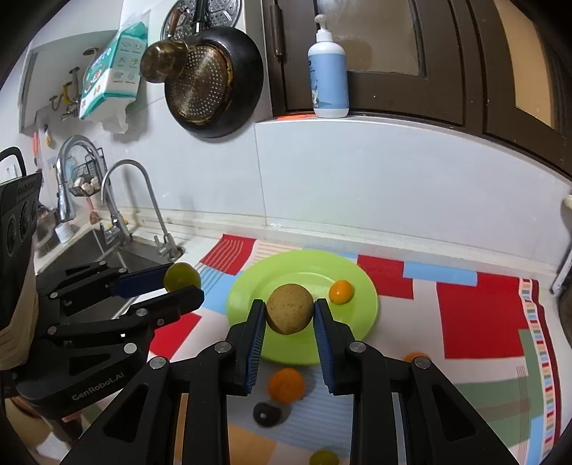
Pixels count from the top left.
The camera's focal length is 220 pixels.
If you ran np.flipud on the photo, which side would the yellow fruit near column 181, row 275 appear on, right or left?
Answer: left
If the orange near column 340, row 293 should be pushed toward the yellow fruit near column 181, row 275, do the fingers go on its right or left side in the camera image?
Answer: right
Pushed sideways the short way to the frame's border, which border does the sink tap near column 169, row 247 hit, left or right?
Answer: left
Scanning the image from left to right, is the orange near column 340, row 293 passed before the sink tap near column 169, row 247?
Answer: no
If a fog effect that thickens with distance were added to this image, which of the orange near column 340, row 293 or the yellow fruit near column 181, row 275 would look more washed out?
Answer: the orange
